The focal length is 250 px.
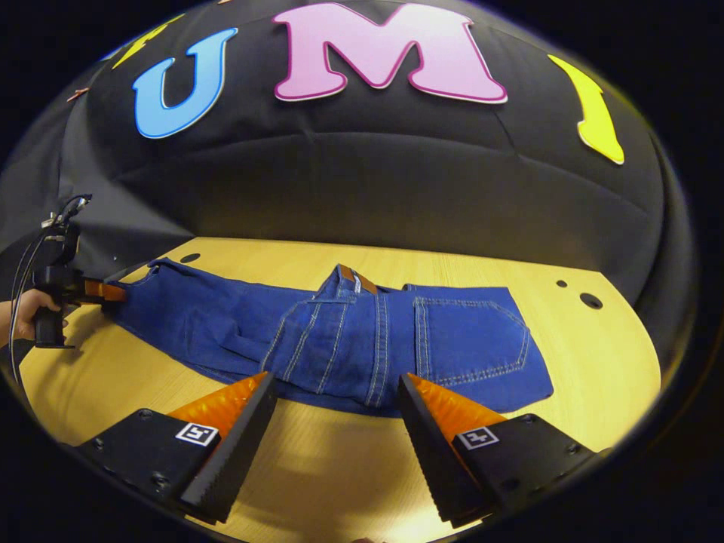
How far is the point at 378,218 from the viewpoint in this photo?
1.398 feet

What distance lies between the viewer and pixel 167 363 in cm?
18.8

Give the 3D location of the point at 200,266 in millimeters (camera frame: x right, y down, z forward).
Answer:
(-325, -13, 412)

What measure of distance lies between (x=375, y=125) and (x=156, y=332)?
45.6 centimetres

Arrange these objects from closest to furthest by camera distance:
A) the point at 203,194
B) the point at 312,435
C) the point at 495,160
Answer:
the point at 312,435 → the point at 495,160 → the point at 203,194

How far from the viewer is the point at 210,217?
19.10 inches

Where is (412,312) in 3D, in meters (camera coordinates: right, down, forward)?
(0.054, 0.048, 0.244)

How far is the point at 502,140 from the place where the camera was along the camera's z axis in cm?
27.6

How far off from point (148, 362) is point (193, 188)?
17.25 inches

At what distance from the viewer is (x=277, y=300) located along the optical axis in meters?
0.282

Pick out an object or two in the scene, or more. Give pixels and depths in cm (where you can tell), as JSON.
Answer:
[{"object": "jeans", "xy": [342, 339], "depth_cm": 20.9}, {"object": "yellow wooden desk", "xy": [318, 467]}]

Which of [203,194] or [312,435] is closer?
[312,435]

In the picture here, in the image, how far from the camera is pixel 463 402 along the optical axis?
0.100m

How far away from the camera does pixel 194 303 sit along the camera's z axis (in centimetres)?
26.8

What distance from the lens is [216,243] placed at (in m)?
0.517

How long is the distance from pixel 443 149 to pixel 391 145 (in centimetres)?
8.1

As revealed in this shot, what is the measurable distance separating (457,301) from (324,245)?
307 mm

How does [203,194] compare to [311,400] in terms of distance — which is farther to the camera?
[203,194]
